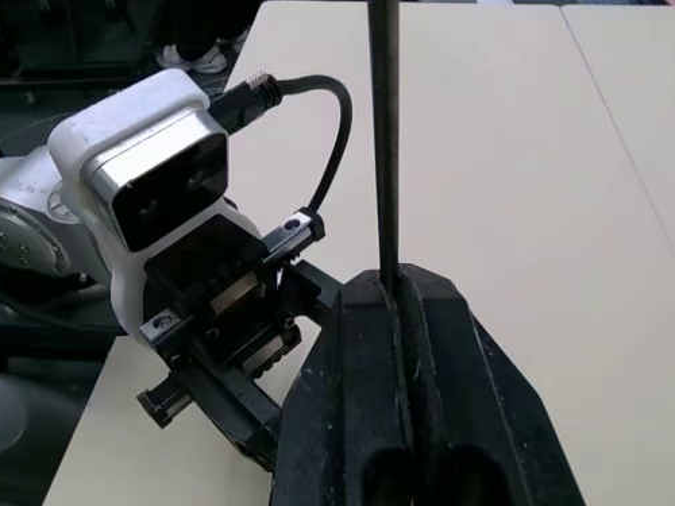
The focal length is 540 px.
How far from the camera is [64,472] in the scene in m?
0.290

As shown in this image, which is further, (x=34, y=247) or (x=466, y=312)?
(x=34, y=247)

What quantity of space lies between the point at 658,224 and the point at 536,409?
0.414 metres

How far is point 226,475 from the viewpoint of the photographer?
284 mm

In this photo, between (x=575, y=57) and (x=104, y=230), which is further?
(x=575, y=57)

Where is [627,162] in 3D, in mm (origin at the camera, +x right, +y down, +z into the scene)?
(254, -79, 459)

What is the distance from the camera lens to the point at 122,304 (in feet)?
0.639

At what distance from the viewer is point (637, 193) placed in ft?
1.418

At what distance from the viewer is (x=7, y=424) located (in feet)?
1.380

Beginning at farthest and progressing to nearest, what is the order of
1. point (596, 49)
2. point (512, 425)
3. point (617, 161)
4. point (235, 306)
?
point (596, 49) → point (617, 161) → point (235, 306) → point (512, 425)

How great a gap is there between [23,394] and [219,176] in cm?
37.3

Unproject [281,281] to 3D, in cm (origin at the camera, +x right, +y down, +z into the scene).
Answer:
(-2.2, 1.1, 21.0)

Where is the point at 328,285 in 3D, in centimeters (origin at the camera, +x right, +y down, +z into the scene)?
(-0.3, 1.3, 21.0)

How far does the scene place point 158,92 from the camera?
15.7 centimetres

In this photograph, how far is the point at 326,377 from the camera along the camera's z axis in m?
0.068

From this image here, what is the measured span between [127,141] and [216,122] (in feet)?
0.089

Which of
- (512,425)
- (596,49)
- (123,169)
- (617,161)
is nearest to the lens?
(512,425)

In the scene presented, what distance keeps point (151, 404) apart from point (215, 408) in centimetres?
2.7

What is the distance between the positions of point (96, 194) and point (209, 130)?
0.123 feet

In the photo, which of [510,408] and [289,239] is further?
[289,239]

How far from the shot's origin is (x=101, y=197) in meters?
0.149

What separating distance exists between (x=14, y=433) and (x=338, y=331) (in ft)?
1.478

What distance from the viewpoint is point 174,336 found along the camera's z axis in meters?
0.179
